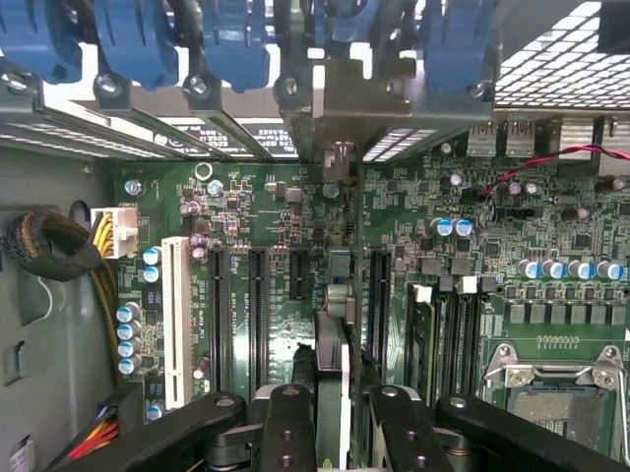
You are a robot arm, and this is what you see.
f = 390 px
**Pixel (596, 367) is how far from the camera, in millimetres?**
198 millimetres

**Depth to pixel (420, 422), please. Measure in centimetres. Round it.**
9 centimetres

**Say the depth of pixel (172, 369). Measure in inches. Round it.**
8 inches

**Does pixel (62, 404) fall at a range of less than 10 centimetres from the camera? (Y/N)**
N

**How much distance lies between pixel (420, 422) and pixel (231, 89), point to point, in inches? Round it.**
3 inches

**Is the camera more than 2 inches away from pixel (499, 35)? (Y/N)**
Y

